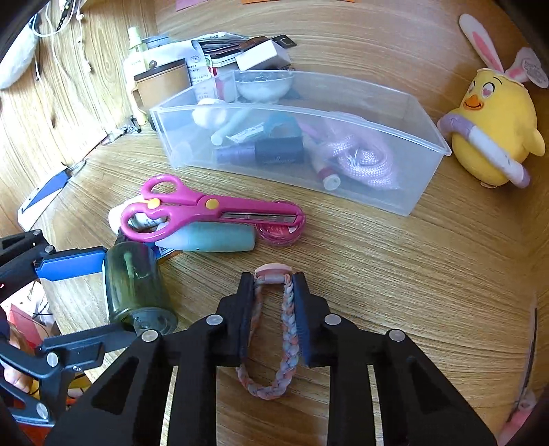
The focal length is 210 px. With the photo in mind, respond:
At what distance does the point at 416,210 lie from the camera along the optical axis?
163 millimetres

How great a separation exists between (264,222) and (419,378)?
0.408ft

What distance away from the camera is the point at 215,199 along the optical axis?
14.2 centimetres

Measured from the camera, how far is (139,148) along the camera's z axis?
27.8cm

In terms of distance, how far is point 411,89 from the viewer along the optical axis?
24.7 cm

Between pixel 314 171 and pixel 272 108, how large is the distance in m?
0.061

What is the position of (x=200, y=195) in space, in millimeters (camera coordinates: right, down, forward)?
(-49, -23, 144)

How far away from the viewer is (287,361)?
9.2 cm

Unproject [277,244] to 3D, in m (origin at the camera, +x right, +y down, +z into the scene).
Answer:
(0.005, 0.012, 0.148)

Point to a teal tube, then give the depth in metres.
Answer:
(213, 240), 0.137 metres

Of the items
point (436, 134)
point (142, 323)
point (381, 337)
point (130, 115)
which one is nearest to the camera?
point (381, 337)

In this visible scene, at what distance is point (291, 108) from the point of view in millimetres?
128

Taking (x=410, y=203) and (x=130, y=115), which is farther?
(x=130, y=115)

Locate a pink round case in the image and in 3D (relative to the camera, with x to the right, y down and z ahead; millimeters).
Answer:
(280, 233), at (6, 4, 142)

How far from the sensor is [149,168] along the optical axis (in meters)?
0.233

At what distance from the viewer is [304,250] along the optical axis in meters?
0.146

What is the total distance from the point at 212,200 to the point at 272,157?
0.210 feet

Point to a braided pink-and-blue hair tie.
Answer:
(288, 329)

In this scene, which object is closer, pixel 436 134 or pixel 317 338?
pixel 317 338

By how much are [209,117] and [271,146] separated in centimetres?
5.8
